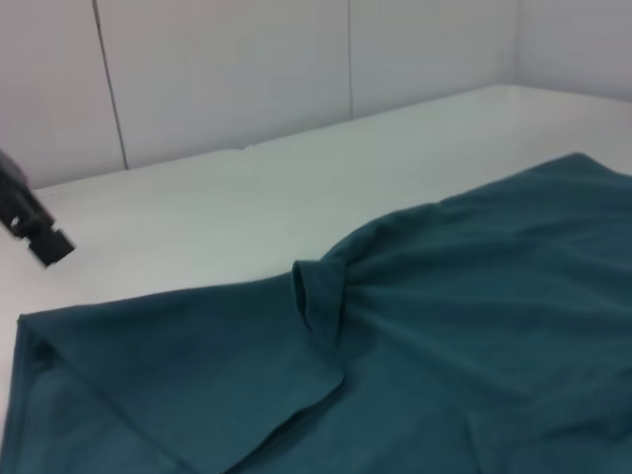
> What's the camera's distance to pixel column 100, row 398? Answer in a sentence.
The camera is 36.2 centimetres from pixel column 100, row 398.
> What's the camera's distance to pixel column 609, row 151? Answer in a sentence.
The camera is 76.7 centimetres from pixel column 609, row 151.
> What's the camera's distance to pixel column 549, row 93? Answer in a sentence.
The camera is 109.4 centimetres from pixel column 549, row 93.
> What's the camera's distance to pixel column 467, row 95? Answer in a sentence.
The camera is 112.3 centimetres from pixel column 467, row 95.
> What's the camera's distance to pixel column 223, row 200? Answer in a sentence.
The camera is 68.1 centimetres from pixel column 223, row 200.
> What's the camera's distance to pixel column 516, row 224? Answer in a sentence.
The camera is 56.5 centimetres from pixel column 516, row 224.
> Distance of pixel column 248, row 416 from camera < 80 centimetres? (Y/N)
Y.
